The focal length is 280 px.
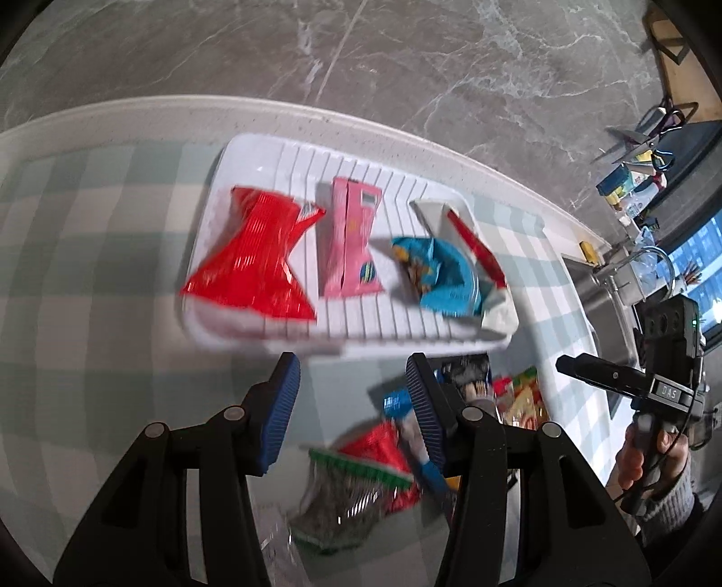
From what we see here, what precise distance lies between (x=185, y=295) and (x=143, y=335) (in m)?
0.048

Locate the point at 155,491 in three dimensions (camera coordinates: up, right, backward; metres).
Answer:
(-0.047, -0.046, -0.040)

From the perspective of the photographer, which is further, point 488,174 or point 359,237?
point 488,174

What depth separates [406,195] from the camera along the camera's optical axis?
0.986ft

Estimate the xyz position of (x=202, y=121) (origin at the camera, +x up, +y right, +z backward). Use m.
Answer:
(0.156, -0.138, -0.196)

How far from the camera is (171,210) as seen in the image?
0.185 m

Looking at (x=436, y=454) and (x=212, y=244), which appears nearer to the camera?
(x=436, y=454)

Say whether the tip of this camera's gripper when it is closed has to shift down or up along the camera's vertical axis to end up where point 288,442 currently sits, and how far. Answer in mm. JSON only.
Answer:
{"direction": "down", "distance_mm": 61}

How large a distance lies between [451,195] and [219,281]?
0.921 ft

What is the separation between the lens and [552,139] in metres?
0.297

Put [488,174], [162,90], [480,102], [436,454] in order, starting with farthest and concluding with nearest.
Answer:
[488,174] → [480,102] → [162,90] → [436,454]

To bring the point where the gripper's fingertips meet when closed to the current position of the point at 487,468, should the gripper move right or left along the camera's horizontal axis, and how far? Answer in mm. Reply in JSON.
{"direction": "right", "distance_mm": 33}

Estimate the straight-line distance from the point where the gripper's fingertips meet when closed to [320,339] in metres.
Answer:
0.067

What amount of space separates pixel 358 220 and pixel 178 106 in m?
0.199

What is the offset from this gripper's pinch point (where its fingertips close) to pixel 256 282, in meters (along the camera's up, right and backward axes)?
(0.039, -0.052, -0.016)

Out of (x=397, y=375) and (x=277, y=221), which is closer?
(x=277, y=221)

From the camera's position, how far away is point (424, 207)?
29.6 cm

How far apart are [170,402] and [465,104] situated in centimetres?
38.4

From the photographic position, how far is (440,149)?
30.2cm

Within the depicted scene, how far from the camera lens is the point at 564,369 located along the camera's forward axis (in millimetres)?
208

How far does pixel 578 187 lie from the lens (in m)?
0.414

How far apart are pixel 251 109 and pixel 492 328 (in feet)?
0.963

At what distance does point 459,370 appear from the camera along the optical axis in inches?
7.99

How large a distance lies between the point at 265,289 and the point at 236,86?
195 mm

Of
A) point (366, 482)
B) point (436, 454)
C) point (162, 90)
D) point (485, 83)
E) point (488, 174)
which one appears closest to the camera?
point (436, 454)

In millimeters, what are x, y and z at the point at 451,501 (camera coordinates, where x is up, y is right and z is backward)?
(-151, 71, -148)

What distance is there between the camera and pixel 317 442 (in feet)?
0.527
